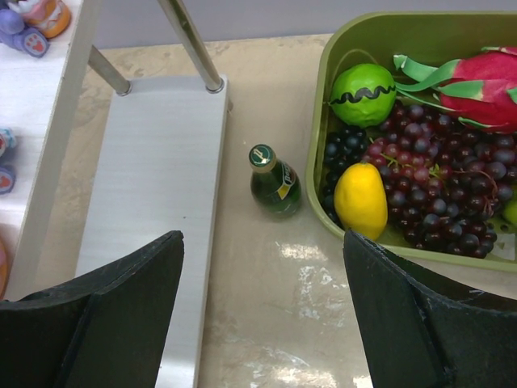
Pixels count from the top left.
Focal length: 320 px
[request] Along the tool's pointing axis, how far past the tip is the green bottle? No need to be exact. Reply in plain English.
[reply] Along the gripper's pointing direction, the green bottle lies ahead of the fingertips by 168 millimetres.
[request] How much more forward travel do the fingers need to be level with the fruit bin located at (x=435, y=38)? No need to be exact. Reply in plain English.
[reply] Along where the gripper points, the separation between its tips and the fruit bin is 316 millimetres.
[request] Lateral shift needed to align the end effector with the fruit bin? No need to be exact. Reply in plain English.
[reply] The off-center distance of the fruit bin from the gripper centerline is 209 millimetres to the right.
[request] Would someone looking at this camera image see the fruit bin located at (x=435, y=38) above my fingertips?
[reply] Yes.
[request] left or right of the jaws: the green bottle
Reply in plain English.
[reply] To bring the tool in line with the green bottle, nudge it right.
